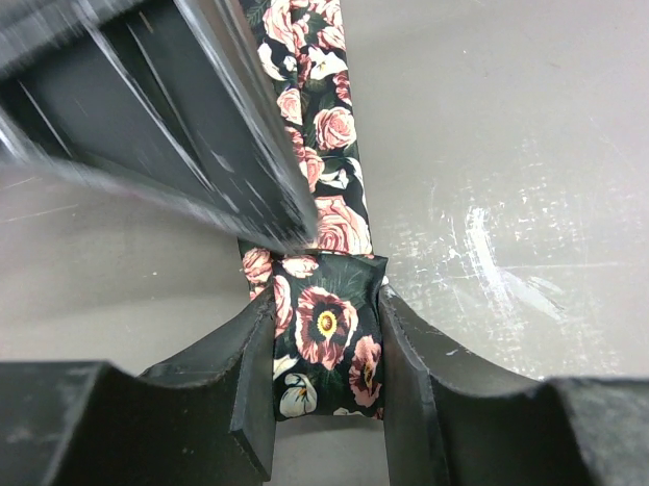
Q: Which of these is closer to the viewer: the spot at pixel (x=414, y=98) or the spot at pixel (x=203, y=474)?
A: spot at pixel (x=203, y=474)
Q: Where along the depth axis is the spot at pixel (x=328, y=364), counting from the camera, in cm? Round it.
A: 12
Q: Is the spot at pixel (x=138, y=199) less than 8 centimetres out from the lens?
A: no
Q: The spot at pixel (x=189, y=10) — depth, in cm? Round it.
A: 9
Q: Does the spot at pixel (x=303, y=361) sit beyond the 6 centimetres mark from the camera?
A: yes
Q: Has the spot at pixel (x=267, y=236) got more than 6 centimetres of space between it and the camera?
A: yes
